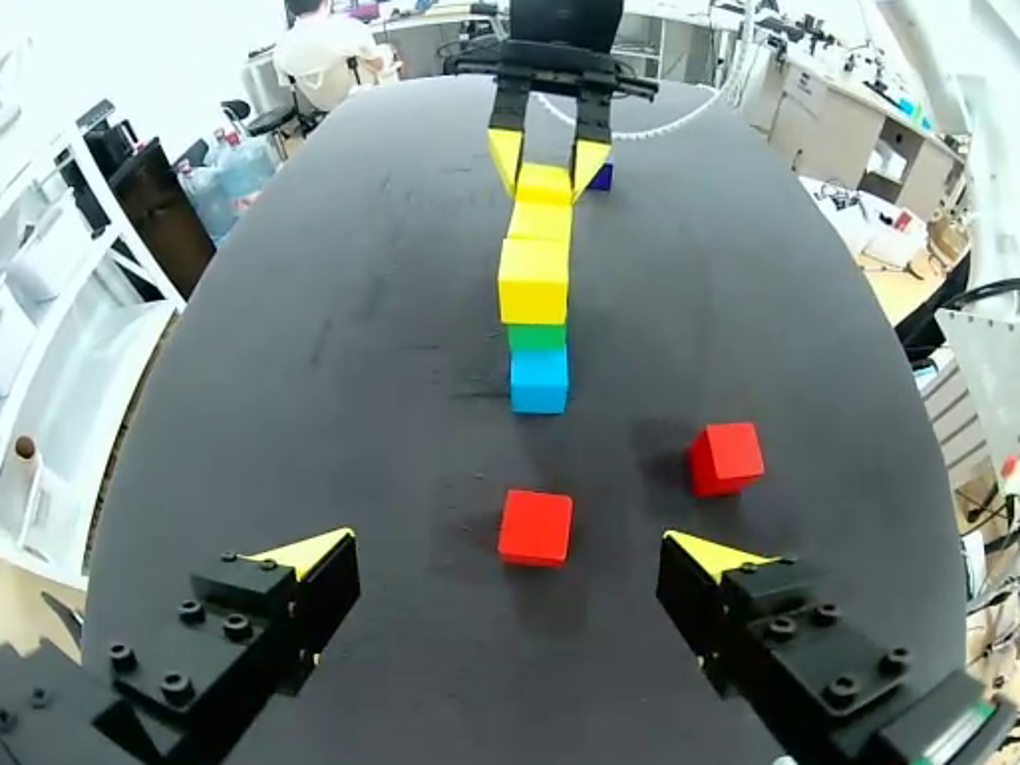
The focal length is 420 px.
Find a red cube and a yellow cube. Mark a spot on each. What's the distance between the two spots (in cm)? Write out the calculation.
Red cube: at (537, 519), depth ≈ 18.1 cm
Yellow cube: at (529, 281), depth ≈ 17.8 cm
Difference in the image plane ≈ 10.5 cm
Depth difference = 18.1 - 17.8 = 0.3 cm
Straight-line distance = sqrt(difference in the image plane^2 + depth difference^2) = sqrt(10.5^2 + 0.3^2) = 10.5 cm
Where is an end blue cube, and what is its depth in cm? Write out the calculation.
Position in the image: (537, 370)
Edges: (539, 350), (539, 414)
Size in the image = 414 - 350 = 64 px
Real size ≈ 3.6 cm
Distance from the camera = focal length * real size / size in the image = 420 * 3.6 / 64 = 23.6 cm
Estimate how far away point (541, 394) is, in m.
0.224
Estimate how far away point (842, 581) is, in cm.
17.0
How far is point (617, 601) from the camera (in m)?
0.183
